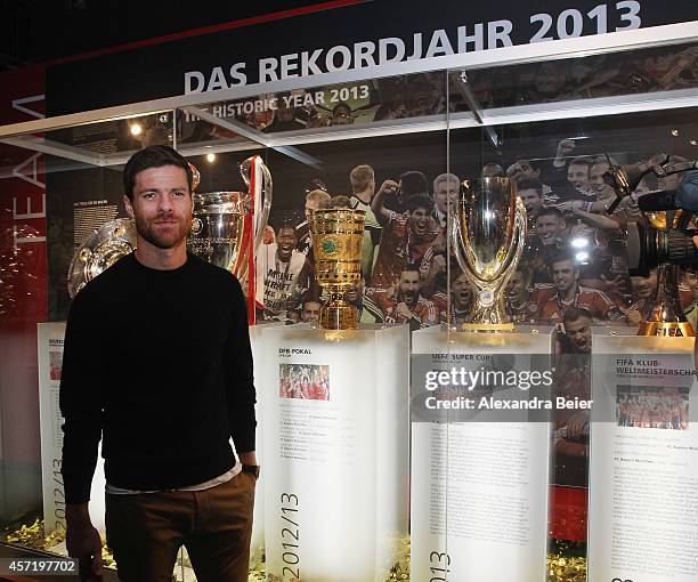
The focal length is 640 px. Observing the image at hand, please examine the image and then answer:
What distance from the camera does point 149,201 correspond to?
5.59 ft

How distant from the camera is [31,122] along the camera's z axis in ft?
7.53

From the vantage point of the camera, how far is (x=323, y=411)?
187cm

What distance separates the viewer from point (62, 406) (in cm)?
162

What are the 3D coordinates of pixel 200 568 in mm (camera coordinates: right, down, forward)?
(-386, 720, 1673)

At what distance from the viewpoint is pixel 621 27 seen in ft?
7.32

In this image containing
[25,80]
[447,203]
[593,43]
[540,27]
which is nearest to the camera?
[593,43]

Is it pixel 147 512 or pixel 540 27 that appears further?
pixel 540 27

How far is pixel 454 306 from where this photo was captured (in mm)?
1819

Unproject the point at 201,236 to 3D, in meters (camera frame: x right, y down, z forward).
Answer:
(-0.46, -0.17, 2.00)

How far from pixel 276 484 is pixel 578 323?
1.01 meters

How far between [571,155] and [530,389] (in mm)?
653

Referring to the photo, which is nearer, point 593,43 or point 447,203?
point 593,43

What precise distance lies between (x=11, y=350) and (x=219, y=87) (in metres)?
1.38

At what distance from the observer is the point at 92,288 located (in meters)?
1.66

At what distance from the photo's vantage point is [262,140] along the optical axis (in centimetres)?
214

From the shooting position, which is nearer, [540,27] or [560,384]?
[560,384]

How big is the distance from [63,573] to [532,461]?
60.8 inches

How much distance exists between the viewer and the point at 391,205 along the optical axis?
6.45 ft

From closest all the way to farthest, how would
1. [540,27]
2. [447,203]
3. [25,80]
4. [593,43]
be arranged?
[593,43] < [447,203] < [540,27] < [25,80]

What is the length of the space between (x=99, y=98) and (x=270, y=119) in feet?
4.71

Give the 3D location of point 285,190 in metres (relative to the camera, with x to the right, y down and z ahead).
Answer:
(-0.21, -0.34, 2.16)

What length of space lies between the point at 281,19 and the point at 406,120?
1163 millimetres
